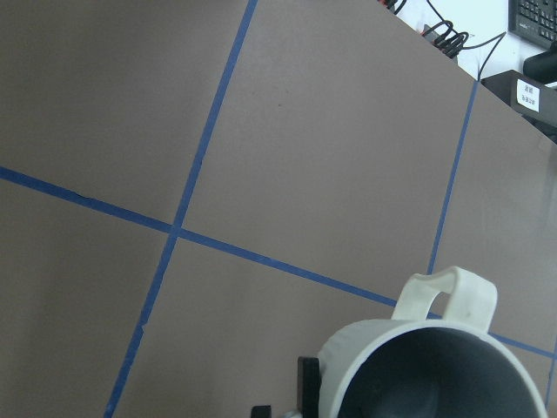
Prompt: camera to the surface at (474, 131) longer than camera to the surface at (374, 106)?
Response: Yes.

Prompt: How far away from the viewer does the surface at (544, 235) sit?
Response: 77.8 cm.

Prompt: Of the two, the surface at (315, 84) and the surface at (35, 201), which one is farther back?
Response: The surface at (315, 84).

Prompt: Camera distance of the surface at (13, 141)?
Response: 36.2 cm.

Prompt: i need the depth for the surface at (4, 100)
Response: 35.9 cm.

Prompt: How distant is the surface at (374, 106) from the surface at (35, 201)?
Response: 43.3 cm.

